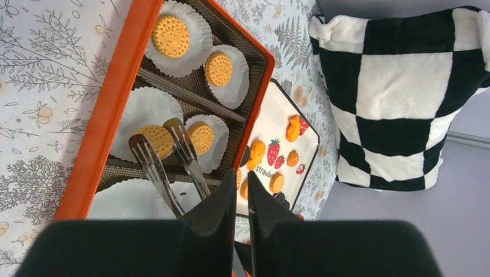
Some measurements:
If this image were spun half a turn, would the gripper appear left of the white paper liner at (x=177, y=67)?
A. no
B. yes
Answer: B.
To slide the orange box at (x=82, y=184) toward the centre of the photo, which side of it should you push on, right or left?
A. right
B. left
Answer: B.
